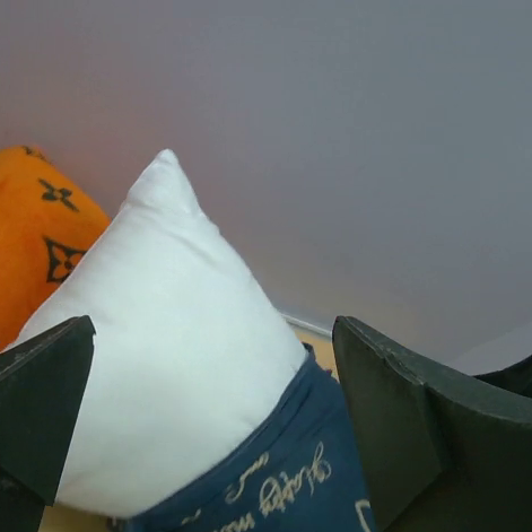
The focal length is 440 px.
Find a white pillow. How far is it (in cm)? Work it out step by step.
Location: (198, 356)
Edges: (77, 269), (209, 467)
Size in pixels = √((209 - 77)² + (467 - 269)²) = 238 px
True size ≈ 19.9 cm
Distance = focal length · true size / size in pixels = 440 · 19.9 / 238 = 36.8 cm
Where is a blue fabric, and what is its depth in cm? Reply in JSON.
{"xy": [290, 485], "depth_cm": 40.5}
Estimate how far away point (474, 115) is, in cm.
51.9
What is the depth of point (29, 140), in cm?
57.0
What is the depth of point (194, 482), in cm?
36.9
